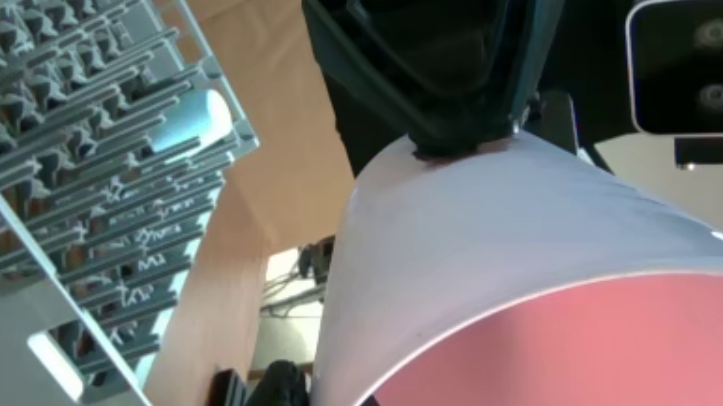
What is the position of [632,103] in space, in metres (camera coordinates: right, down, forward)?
(0.082, -0.030, 0.191)

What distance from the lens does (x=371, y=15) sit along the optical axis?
153mm

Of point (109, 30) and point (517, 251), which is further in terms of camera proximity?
point (109, 30)

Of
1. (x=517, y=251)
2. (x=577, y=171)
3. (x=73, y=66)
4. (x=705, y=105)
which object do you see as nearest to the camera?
(x=517, y=251)

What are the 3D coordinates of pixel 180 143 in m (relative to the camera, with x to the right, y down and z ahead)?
(-0.196, -0.065, 0.641)

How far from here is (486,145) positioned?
10.6cm

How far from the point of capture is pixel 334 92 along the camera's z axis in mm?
176

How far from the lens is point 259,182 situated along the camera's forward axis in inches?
38.84

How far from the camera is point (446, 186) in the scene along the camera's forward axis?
0.095m

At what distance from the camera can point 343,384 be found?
73mm

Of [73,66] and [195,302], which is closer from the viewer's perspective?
[73,66]

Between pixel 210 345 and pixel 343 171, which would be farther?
pixel 343 171

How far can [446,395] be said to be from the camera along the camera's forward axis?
128mm

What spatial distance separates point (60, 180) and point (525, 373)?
49.5 centimetres

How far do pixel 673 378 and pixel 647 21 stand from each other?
0.357ft

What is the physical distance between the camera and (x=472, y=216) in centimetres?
8.1

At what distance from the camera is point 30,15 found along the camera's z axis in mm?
549

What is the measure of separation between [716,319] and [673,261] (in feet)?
0.160

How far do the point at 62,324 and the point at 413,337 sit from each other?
1.176 ft

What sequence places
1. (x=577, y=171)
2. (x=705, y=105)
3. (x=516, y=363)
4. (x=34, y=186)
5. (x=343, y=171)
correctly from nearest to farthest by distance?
1. (x=577, y=171)
2. (x=516, y=363)
3. (x=705, y=105)
4. (x=34, y=186)
5. (x=343, y=171)

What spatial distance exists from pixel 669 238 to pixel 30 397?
426 mm

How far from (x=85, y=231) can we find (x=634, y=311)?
49.7cm

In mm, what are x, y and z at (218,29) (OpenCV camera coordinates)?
(-208, -252, 855)
